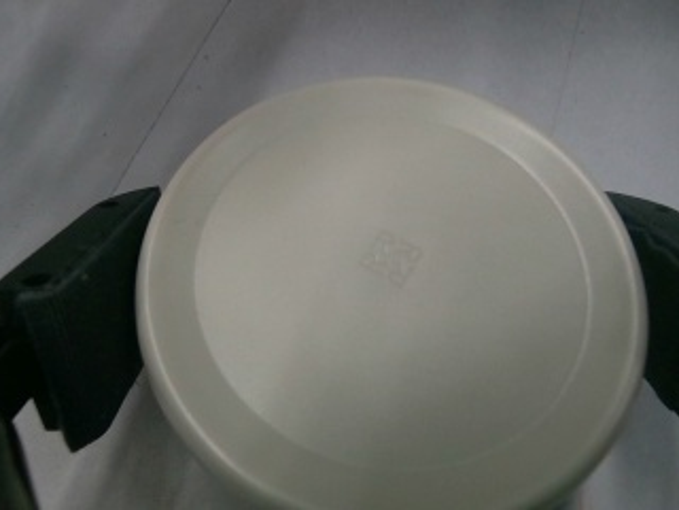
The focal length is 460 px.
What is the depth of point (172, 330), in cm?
6.9
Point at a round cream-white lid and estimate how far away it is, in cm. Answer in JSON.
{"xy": [391, 292], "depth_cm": 7.3}
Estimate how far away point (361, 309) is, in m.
0.072
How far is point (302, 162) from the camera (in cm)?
8.1
